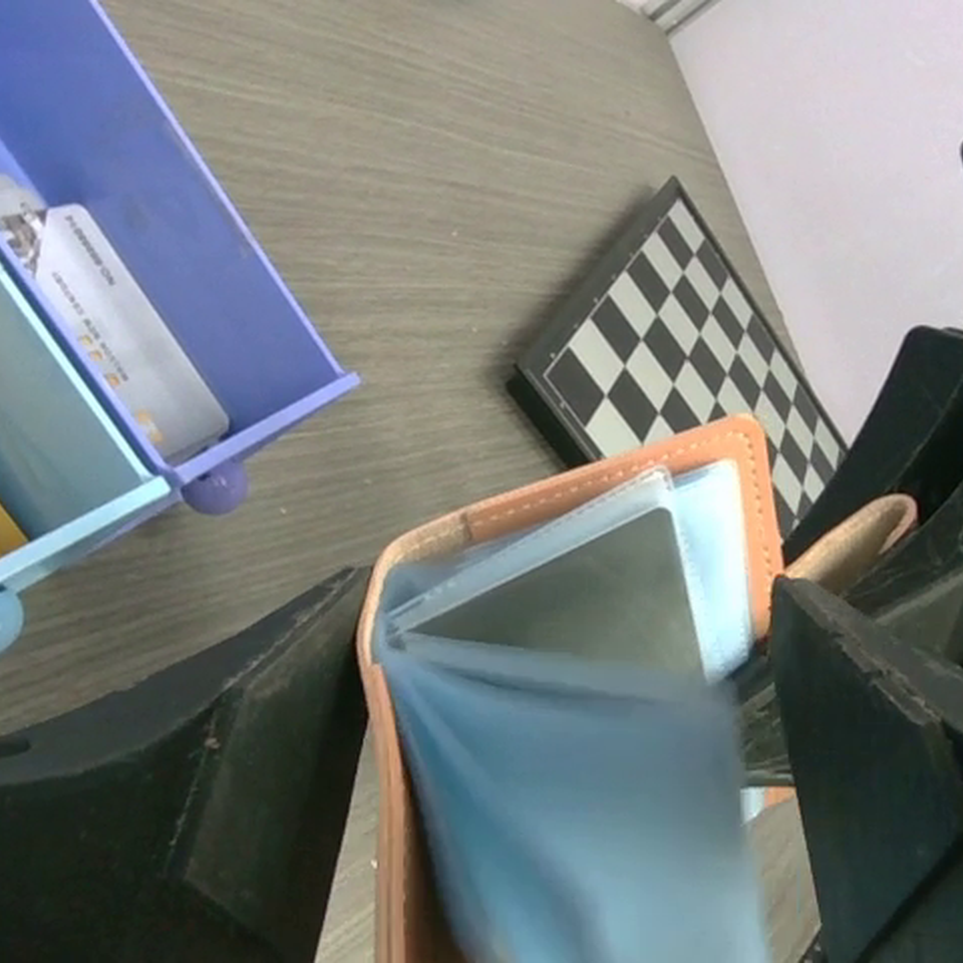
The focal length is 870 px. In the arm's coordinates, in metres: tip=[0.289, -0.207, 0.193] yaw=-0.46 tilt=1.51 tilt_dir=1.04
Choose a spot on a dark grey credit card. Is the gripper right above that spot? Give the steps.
Dark grey credit card: pixel (620, 592)
Spot straight below the gripper: (568, 590)
Offset right in the picture ~ 0.006 m
Offset up in the picture ~ -0.001 m
Picture right, in the arm's axes = (cos(yaw), sin(yaw)) = (cos(-0.46), sin(-0.46)) = (0.896, -0.444)
Picture up, in the arm's axes = (-sin(yaw), cos(yaw)) = (0.444, 0.896)
Move = offset right * picture right + offset up * picture up = 0.006 * (0.896, -0.444) + (-0.001) * (0.444, 0.896) = (0.005, -0.004) m
Goal = tip + move = (0.289, -0.207) + (0.005, -0.004) = (0.294, -0.211) m
Length of the move = sqrt(0.005**2 + (-0.004)**2) = 0.006 m
Lined up (within 0.02 m)? 0.006 < 0.02, so yes
